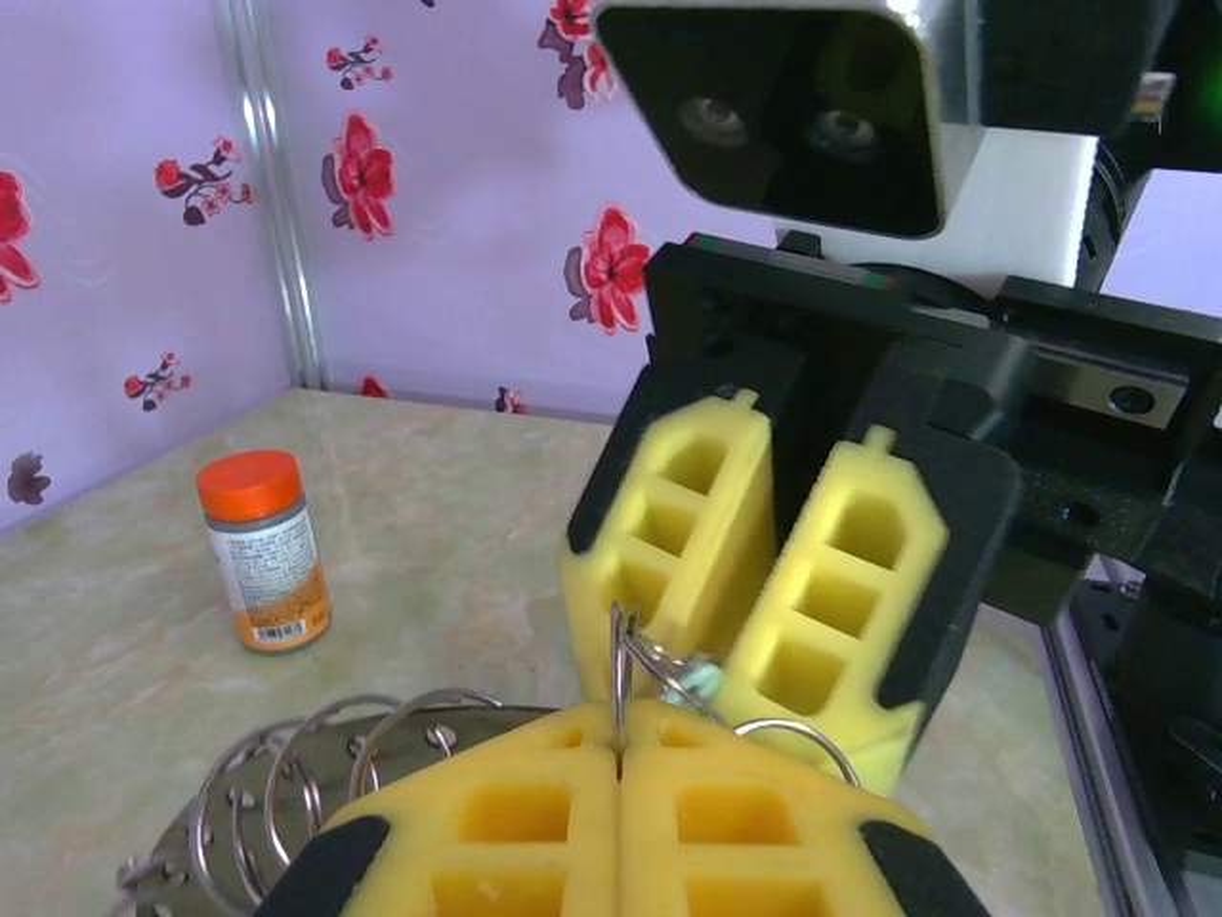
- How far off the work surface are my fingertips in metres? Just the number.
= 0.222
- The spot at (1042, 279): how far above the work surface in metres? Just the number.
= 0.262
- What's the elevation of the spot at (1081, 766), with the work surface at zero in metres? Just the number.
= 0.000
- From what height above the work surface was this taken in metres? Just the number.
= 0.290
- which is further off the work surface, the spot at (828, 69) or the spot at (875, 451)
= spot at (828, 69)
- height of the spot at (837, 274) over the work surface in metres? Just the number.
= 0.261
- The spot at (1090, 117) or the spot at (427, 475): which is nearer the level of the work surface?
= spot at (427, 475)
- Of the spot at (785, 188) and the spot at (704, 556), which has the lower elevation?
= spot at (704, 556)
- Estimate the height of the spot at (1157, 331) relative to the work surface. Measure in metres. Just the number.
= 0.257
